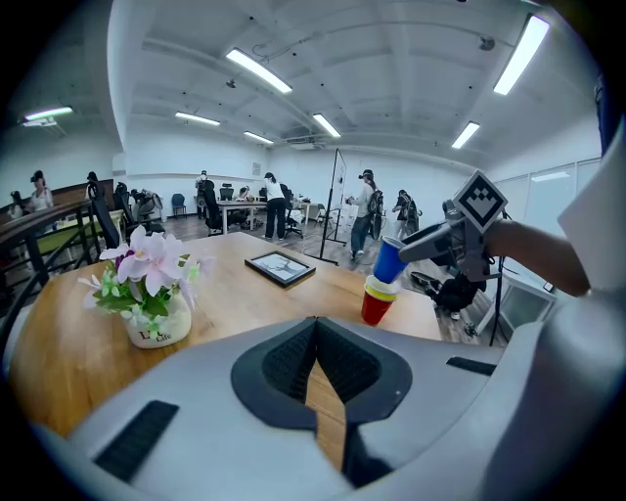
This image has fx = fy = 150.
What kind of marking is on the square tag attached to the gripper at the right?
It has a black-and-white geometric pattern inside a light border.
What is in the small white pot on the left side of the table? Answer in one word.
Flowers
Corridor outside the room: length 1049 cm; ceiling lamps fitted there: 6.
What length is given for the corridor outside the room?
1049 cm
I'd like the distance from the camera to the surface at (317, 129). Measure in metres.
4.21
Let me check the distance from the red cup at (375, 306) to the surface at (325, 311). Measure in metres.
0.11
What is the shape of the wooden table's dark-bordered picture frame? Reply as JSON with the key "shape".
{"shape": "rectangle"}
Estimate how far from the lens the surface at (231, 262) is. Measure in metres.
0.49
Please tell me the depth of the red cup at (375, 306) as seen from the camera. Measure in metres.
0.29
